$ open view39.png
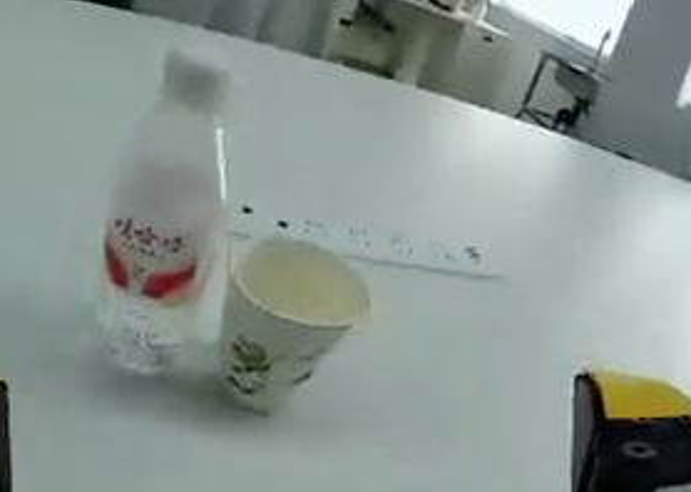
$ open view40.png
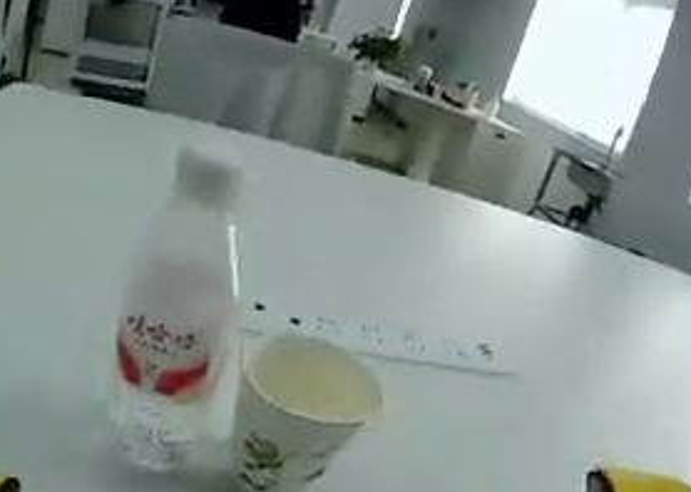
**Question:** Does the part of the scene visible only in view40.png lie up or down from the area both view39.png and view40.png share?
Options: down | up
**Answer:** up

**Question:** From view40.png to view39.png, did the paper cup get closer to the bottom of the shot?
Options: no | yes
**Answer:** no

